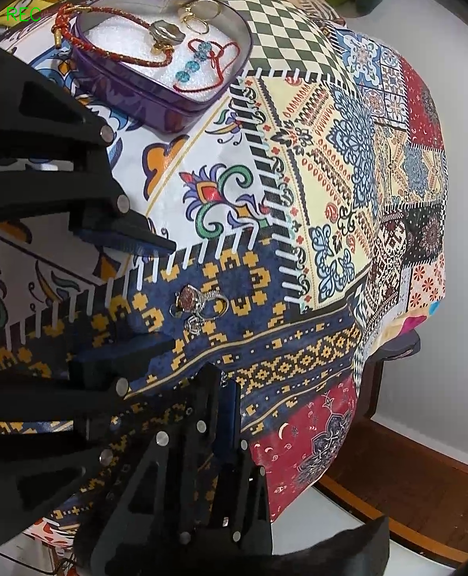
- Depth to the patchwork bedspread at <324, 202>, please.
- Around 14.7 centimetres.
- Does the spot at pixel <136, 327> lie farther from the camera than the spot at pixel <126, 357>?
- Yep.
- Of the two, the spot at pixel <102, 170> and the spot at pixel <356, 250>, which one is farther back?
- The spot at pixel <356, 250>.
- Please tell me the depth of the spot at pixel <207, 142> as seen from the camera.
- Around 12.3 centimetres.
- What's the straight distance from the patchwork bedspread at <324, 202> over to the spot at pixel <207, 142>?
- Around 8.4 centimetres.
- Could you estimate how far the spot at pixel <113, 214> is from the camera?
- Around 7.3 centimetres.
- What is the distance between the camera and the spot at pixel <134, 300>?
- Around 11.7 centimetres.
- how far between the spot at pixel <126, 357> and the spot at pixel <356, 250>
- Around 18.6 centimetres.
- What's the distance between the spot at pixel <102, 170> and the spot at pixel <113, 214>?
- Around 1.7 centimetres.
